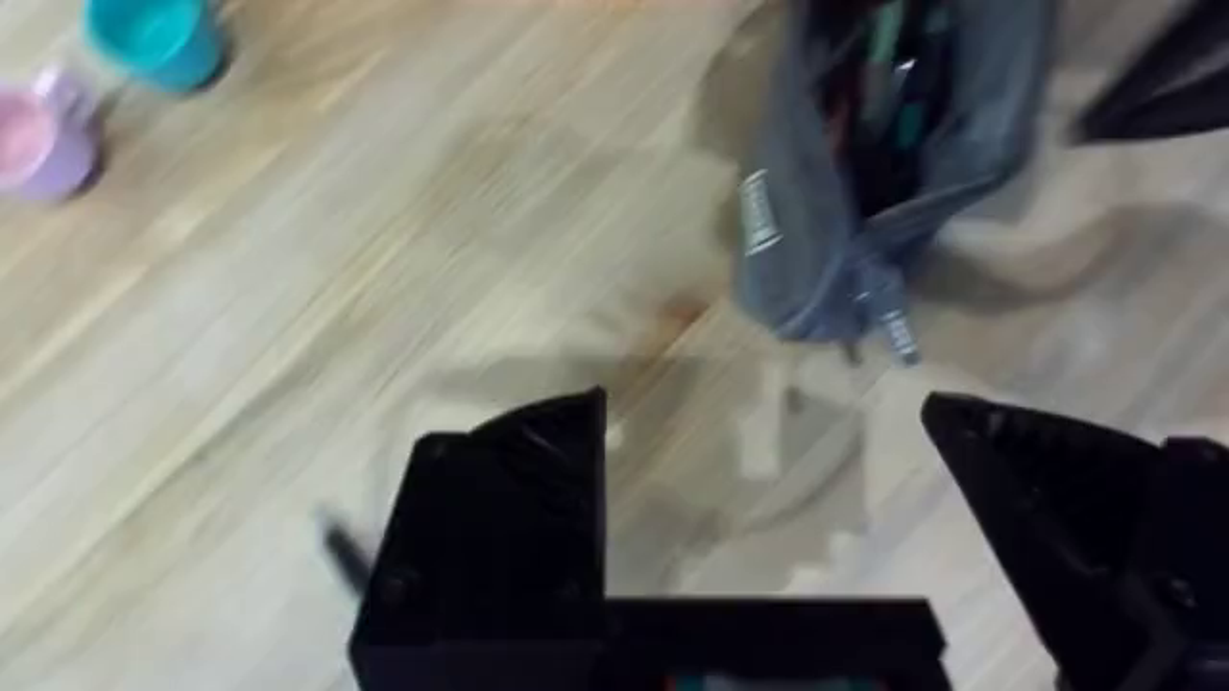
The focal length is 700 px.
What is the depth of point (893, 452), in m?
0.372
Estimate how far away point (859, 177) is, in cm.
35.0
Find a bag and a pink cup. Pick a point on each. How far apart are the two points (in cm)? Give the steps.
Bag: pixel (826, 258), depth ≈ 30.4 cm
Pink cup: pixel (48, 141), depth ≈ 34.7 cm
Difference across the image ≈ 37.8 cm
Depth difference = 34.7 − 30.4 = 4.3 cm
Total distance = √(difference across the image² + depth difference²) = √(37.8² + 4.3²) = 38.0 cm
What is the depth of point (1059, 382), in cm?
37.8
